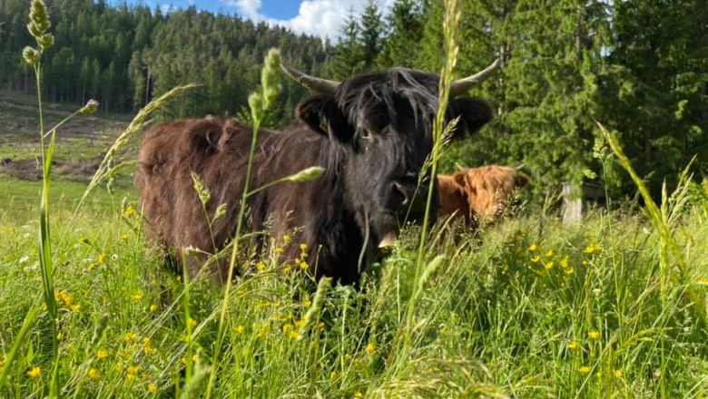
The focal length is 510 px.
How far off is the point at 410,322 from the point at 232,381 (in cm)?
85

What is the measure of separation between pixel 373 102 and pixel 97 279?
1.96 metres

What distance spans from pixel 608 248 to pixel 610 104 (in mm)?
17807

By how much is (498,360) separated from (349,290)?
716 mm

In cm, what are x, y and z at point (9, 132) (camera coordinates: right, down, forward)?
(-5118, -991, 7625)

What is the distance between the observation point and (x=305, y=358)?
2051mm

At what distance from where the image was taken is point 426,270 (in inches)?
40.4

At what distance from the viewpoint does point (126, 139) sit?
143 centimetres

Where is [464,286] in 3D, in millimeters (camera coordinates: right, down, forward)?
(685, 538, 3188)

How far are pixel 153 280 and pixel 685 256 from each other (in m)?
2.80

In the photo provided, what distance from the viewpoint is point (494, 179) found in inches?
291

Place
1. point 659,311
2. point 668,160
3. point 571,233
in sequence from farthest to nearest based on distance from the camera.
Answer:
point 668,160
point 571,233
point 659,311

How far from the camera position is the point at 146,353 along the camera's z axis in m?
1.68

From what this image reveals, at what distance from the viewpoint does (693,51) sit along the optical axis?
19328mm

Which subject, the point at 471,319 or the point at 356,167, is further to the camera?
the point at 356,167

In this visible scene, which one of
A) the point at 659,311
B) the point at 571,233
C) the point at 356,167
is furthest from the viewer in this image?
the point at 571,233

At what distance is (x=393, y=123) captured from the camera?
330 cm

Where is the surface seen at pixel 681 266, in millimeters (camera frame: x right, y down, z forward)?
(866, 176, 1357)

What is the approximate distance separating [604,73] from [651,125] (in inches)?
107

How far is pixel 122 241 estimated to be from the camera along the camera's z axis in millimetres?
2943

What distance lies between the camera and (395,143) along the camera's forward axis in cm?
319

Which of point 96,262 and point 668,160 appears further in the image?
point 668,160

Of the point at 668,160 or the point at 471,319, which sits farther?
the point at 668,160
